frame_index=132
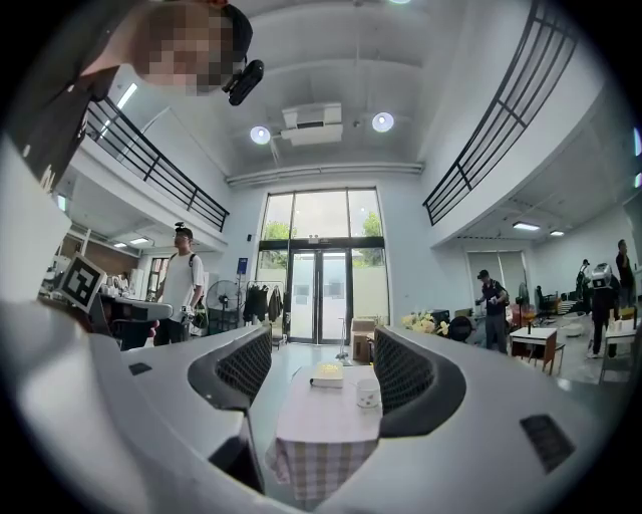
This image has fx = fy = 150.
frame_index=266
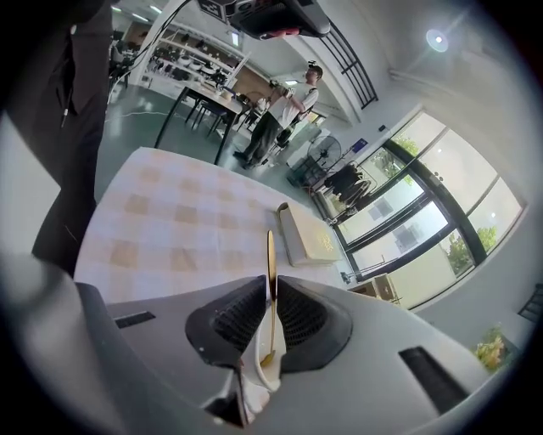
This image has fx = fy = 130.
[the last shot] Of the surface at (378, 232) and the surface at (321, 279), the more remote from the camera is the surface at (378, 232).
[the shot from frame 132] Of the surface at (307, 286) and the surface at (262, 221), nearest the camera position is the surface at (307, 286).
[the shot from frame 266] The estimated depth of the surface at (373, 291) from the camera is 1.45m.
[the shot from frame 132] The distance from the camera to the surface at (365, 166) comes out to 3.80m.
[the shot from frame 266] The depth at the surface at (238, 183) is 0.30m.
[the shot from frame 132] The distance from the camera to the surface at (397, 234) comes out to 3.54m.
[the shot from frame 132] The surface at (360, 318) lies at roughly 3.10m from the camera.
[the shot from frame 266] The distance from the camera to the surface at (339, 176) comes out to 2.84m.
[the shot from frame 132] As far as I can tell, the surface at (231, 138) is 3.59m from the camera.
